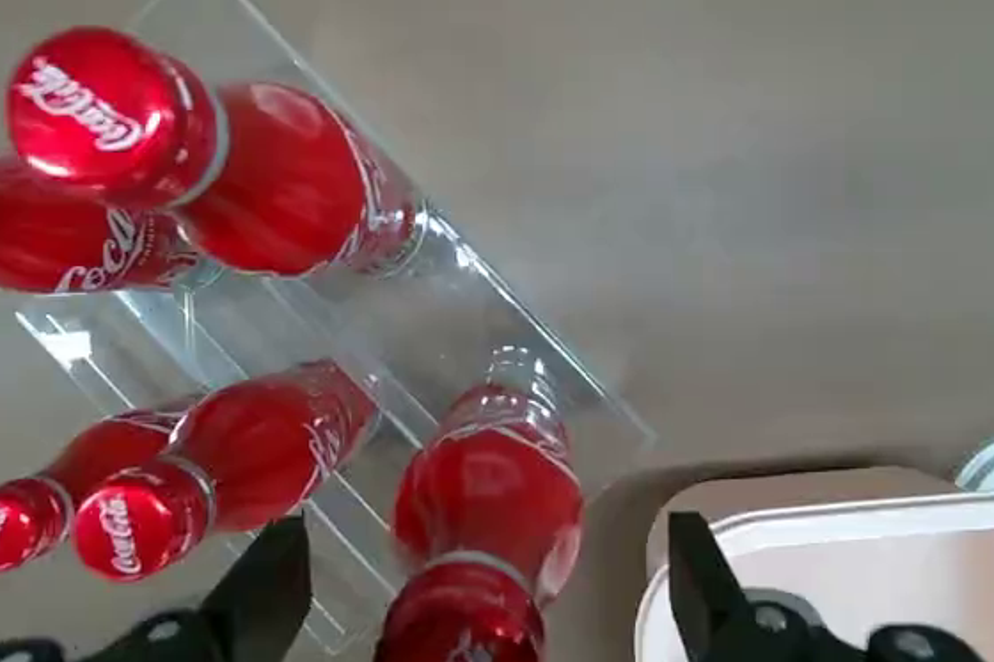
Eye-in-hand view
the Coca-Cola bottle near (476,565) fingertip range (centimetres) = 3.6
